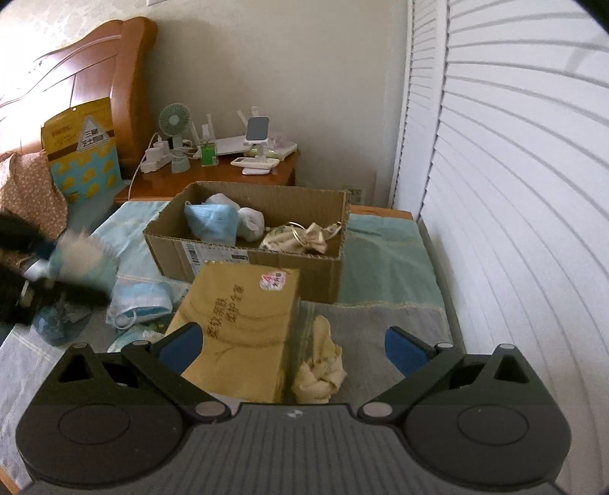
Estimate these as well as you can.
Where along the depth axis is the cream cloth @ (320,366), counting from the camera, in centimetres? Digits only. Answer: 21.8
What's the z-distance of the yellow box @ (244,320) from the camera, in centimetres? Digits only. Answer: 20.9
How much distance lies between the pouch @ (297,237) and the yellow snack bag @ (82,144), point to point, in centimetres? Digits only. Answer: 81.4
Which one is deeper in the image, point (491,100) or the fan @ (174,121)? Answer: fan @ (174,121)
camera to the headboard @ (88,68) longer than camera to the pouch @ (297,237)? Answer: Yes.
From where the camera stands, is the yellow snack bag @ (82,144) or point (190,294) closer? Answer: point (190,294)
